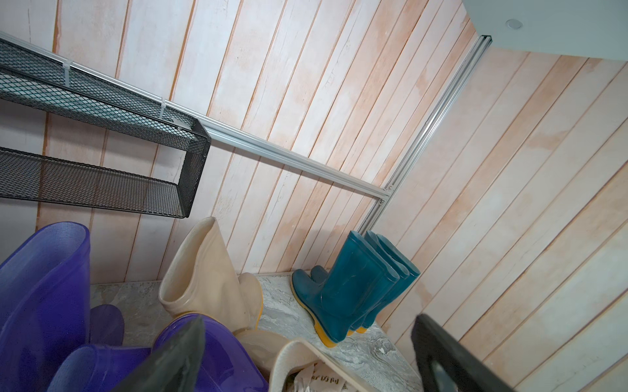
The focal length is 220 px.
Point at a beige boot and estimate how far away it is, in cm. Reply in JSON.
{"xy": [201, 285], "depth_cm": 30.0}
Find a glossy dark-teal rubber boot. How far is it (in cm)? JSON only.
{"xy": [360, 279], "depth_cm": 55.3}
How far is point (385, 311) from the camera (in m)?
0.836
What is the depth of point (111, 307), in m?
0.386
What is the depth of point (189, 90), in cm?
40.1
